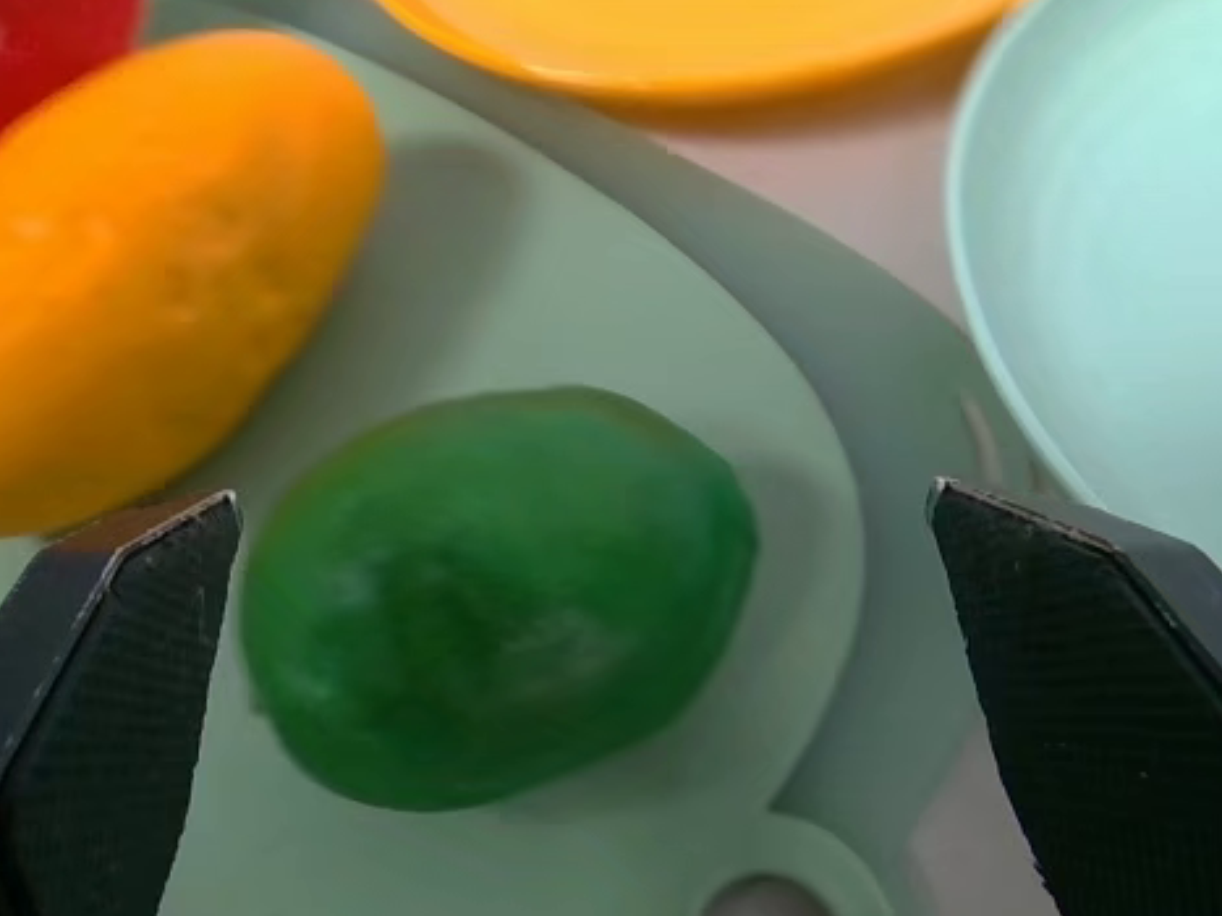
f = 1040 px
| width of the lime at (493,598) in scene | 6.9 cm |
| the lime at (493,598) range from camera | 12.1 cm |
